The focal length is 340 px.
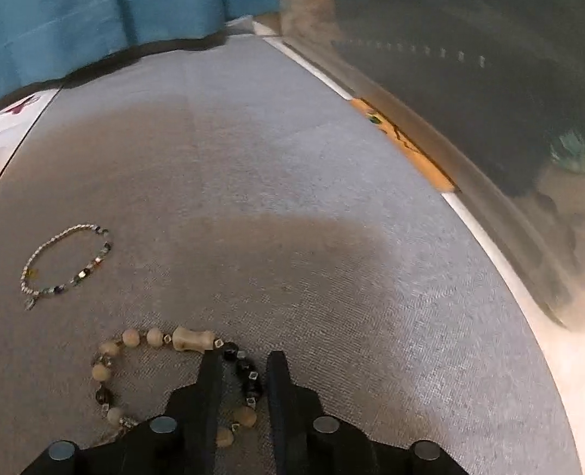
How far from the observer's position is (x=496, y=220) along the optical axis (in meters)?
0.18

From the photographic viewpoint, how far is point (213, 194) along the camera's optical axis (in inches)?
7.72

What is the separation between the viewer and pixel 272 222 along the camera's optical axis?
0.589ft

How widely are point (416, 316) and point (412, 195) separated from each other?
0.270 feet

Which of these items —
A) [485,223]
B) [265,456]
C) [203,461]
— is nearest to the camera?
[203,461]

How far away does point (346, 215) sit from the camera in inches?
7.27

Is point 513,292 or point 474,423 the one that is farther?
point 513,292

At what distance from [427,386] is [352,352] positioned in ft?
0.12

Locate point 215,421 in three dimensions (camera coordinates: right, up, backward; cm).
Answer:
(-1.9, -4.8, -7.7)

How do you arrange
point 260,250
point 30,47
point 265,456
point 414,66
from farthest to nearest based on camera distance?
1. point 30,47
2. point 414,66
3. point 260,250
4. point 265,456

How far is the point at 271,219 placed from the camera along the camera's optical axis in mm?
182

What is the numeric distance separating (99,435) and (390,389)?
4.57 inches

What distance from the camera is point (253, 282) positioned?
6.00 inches

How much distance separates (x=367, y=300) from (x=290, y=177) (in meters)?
0.10

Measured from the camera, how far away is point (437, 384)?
119 millimetres

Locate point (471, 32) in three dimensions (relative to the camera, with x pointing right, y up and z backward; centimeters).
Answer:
(10.6, 11.7, -14.4)

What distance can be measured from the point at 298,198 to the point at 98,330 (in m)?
0.13

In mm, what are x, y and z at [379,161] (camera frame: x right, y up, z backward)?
(60, 51, -219)

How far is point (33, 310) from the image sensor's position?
0.13 m

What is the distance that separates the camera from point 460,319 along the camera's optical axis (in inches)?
5.54

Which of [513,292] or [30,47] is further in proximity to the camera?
[30,47]

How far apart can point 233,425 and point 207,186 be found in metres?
0.14

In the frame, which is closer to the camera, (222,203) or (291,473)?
(291,473)
